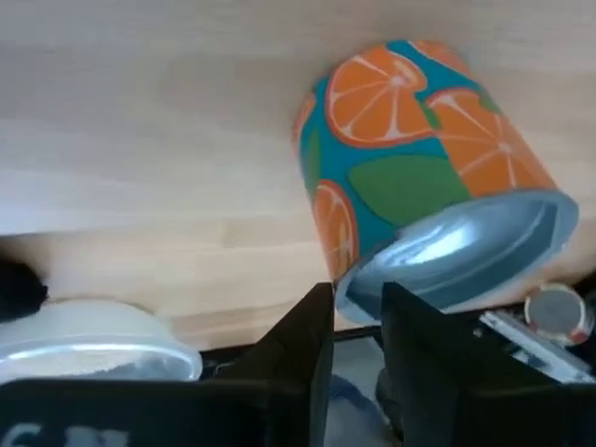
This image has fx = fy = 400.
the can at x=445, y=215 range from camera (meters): 0.085
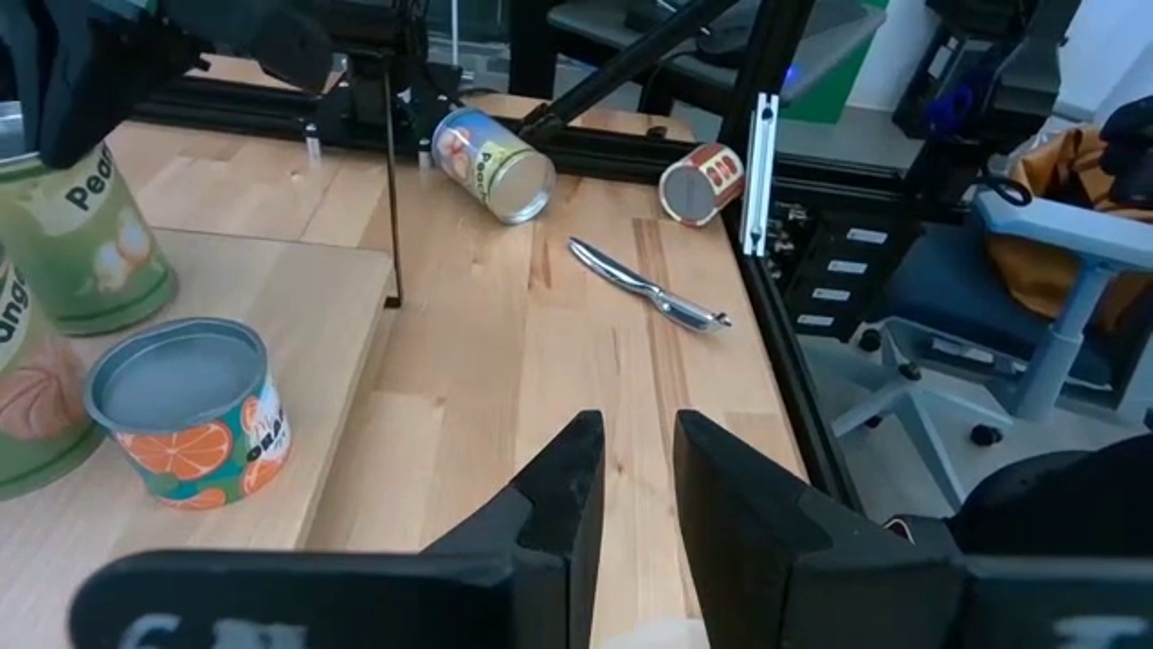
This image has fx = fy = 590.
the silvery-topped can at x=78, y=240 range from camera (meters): 0.278
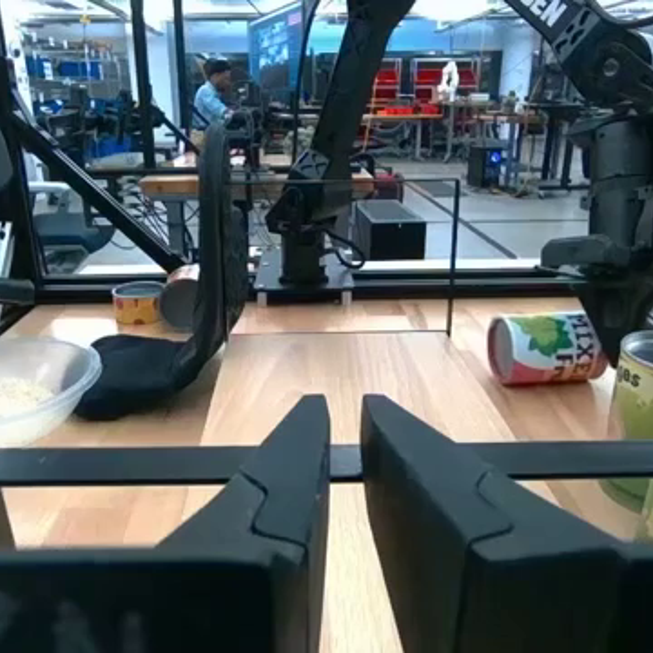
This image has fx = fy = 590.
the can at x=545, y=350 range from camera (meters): 0.507
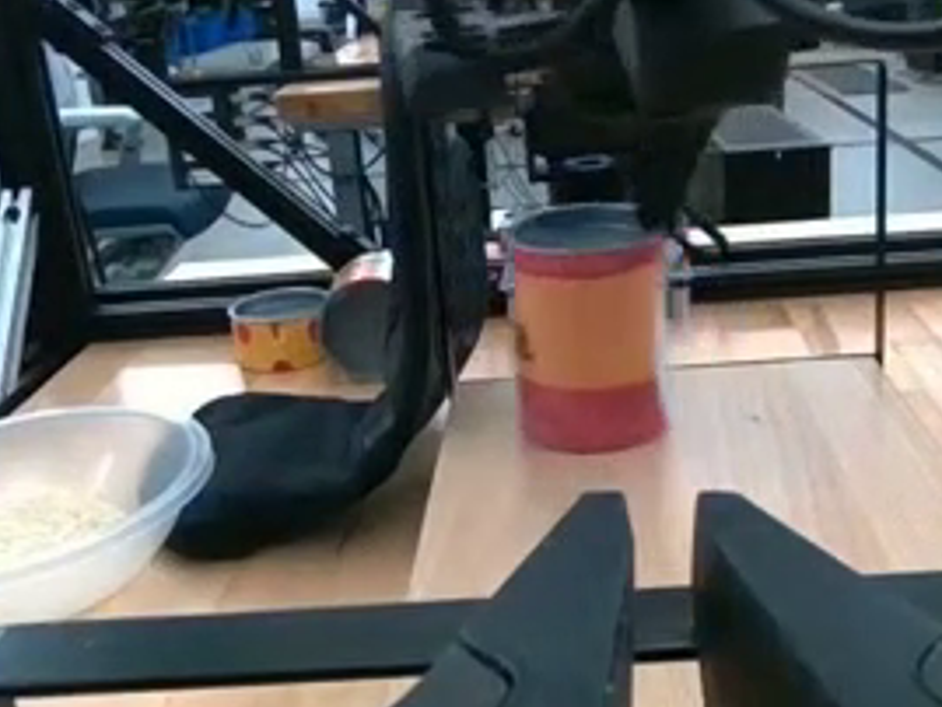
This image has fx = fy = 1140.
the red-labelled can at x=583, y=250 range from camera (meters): 0.425
